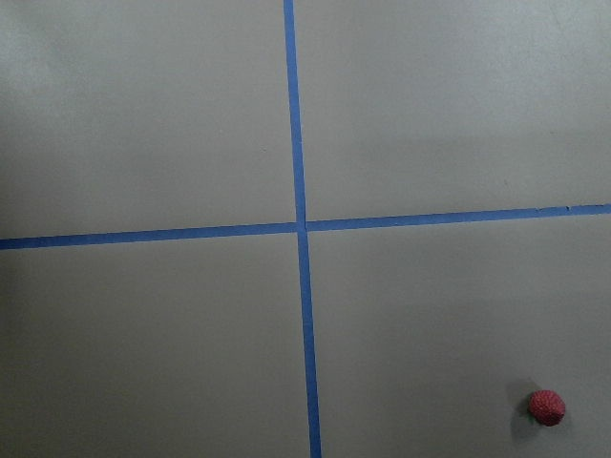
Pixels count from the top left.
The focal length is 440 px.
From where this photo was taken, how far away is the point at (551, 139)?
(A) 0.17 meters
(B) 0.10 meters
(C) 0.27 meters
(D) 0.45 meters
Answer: (D)
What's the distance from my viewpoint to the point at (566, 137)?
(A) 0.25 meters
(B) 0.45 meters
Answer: (B)
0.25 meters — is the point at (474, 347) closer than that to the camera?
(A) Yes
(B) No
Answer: (B)
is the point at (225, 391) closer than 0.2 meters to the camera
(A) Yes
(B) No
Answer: (B)
